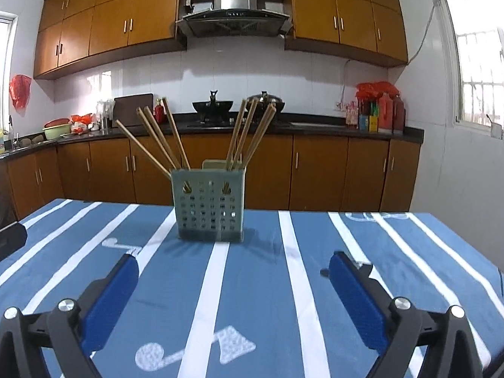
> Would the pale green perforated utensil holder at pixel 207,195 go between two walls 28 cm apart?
yes
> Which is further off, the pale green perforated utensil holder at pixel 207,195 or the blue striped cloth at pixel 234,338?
the pale green perforated utensil holder
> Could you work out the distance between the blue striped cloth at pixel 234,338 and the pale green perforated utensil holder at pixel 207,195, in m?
~0.245 m
